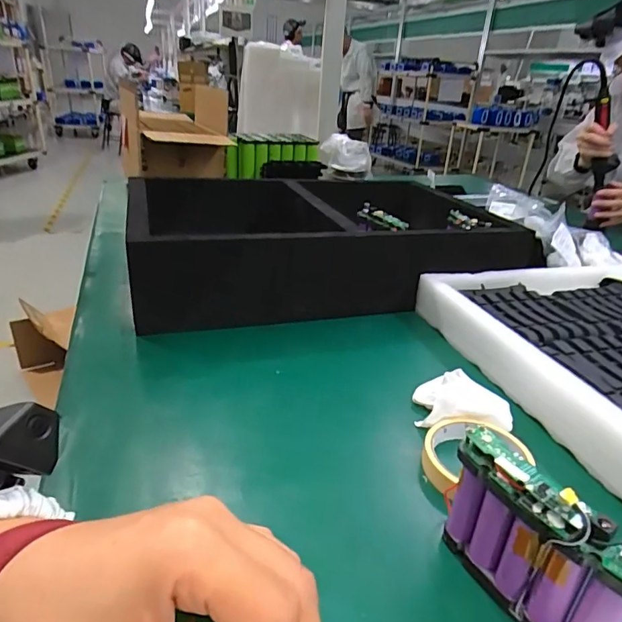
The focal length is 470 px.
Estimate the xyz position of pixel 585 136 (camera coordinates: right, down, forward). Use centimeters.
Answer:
(62.3, -39.6, 105.5)

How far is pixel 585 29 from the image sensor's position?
42.23 inches

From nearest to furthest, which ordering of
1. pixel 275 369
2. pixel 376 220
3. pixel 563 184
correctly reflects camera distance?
1. pixel 275 369
2. pixel 376 220
3. pixel 563 184

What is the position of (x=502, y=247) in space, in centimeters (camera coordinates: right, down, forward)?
(27.5, -9.1, 66.7)

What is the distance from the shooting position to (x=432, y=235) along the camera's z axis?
62.5 centimetres

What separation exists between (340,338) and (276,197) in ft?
1.059

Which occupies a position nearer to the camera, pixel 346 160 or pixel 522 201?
pixel 522 201

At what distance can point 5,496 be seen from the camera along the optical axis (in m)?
0.209

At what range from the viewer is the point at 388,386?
498 mm

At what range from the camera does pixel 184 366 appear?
1.717ft

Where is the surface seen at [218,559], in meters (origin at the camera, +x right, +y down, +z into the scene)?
(-0.031, 0.082, 0.156)

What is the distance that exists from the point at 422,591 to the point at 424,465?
101 mm

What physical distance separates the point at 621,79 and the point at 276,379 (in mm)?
1203

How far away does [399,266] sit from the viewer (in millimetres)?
628

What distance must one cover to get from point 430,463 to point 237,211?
55.0 centimetres

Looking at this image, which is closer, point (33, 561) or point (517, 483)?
point (33, 561)

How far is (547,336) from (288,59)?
2.252 meters

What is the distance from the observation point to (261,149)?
1.138 metres

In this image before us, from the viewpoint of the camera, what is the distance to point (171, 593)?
0.496ft

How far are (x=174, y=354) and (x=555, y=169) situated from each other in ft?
3.829

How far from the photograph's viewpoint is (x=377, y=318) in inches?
25.34

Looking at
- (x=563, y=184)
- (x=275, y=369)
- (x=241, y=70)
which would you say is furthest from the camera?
(x=241, y=70)

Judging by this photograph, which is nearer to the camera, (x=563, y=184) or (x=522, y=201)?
(x=522, y=201)
